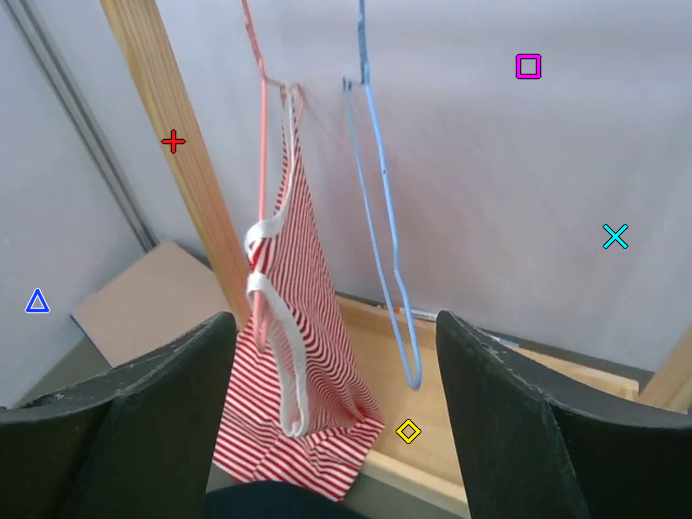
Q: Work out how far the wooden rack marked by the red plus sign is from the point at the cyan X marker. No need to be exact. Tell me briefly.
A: Looks like 52 cm.
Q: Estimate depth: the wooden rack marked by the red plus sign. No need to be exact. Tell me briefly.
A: 43 cm, roughly.
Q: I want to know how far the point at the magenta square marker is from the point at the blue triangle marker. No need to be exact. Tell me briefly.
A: Roughly 86 cm in a straight line.
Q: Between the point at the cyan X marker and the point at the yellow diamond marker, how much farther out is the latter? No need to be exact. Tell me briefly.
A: Roughly 8 cm farther from the camera.
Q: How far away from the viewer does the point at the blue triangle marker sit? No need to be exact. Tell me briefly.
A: About 76 cm.
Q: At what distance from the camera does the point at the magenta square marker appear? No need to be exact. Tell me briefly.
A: The camera is 43 cm from the point at the magenta square marker.
